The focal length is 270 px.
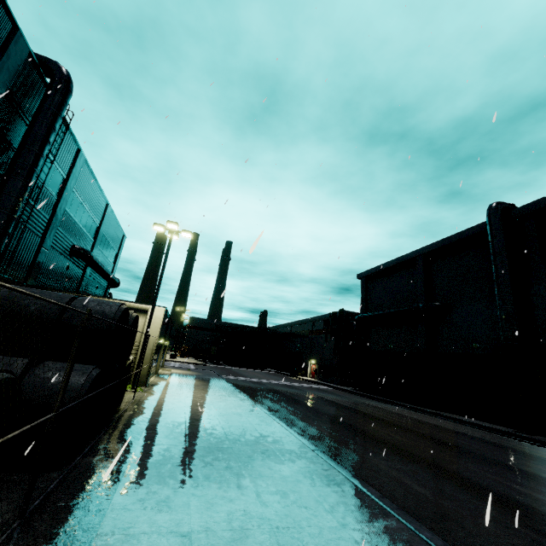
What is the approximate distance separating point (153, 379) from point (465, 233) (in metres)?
29.2

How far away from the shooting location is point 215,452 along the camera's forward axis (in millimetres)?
7215

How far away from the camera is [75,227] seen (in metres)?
21.4

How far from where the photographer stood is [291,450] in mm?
8211

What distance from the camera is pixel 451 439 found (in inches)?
546

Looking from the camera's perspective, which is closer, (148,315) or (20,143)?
(20,143)

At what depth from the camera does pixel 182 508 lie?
178 inches

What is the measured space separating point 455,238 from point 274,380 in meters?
27.4

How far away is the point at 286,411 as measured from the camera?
1570 centimetres

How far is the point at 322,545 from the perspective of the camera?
4.05m

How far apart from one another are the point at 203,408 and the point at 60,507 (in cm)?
842

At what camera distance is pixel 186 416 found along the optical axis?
34.6 feet

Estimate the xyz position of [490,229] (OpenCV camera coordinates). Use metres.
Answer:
(16.95, -3.43, 21.31)

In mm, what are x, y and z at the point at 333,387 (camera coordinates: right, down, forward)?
(8093, 15223, 36219)

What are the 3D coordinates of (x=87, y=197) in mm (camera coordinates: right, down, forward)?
(-15208, -6188, 22375)

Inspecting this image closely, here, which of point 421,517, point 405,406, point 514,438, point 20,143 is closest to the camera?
point 421,517

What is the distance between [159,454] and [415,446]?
10503 millimetres

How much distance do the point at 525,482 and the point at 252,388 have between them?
19080 mm

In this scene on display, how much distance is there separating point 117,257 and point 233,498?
1338 inches

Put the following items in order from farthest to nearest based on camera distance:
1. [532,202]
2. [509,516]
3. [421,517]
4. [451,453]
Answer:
[532,202] → [451,453] → [509,516] → [421,517]

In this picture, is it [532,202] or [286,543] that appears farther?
[532,202]

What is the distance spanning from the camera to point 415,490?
7.09 meters

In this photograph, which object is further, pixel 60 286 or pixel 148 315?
pixel 60 286
